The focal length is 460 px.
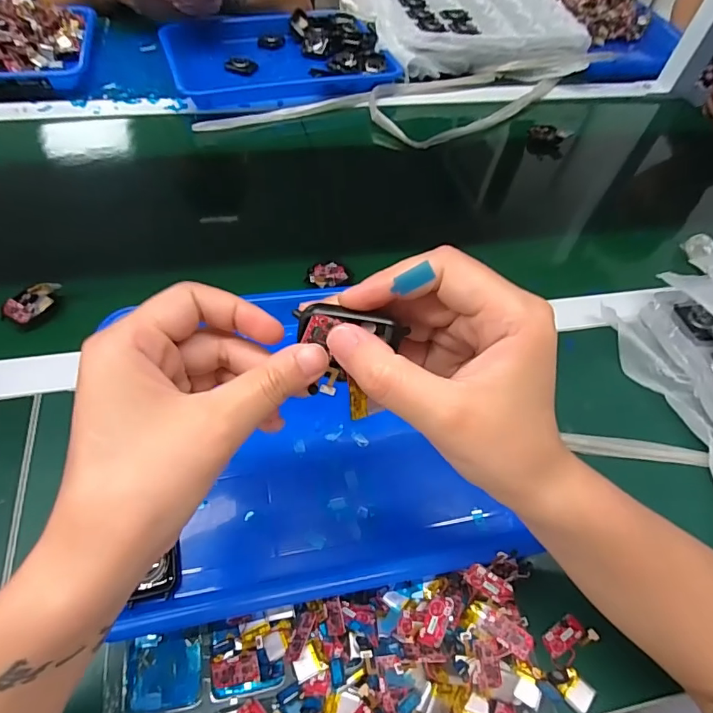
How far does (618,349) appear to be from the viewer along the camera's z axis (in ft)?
1.43

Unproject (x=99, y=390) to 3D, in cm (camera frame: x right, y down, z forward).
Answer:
(-8.9, 1.2, 15.6)

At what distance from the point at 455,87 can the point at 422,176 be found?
1.28 meters

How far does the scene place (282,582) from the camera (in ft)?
1.04

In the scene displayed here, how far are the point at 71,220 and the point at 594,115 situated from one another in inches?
60.06

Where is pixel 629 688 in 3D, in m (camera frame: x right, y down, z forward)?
(0.169, 0.206, 0.280)

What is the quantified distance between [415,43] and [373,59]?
0.07 meters

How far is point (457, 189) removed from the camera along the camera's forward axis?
6.296 ft

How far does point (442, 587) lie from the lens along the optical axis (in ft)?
0.98

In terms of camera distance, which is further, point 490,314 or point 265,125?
point 265,125

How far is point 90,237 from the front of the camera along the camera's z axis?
3.773 feet

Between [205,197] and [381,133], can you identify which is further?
[205,197]

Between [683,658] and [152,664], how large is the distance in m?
0.31

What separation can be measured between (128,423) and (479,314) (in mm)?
133

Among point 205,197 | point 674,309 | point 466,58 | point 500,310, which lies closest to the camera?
point 500,310

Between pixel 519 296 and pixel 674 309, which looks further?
pixel 674 309

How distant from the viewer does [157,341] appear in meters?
0.17

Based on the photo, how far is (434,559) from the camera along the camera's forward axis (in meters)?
0.33

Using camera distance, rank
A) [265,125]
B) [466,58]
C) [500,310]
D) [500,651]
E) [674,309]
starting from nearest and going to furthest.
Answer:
[500,310] < [500,651] < [674,309] < [265,125] < [466,58]

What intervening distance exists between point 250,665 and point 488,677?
143mm

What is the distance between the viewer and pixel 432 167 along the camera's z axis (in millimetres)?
1922

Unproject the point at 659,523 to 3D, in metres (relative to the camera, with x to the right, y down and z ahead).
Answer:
(0.149, 0.083, 0.227)

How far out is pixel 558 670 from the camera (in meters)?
0.29
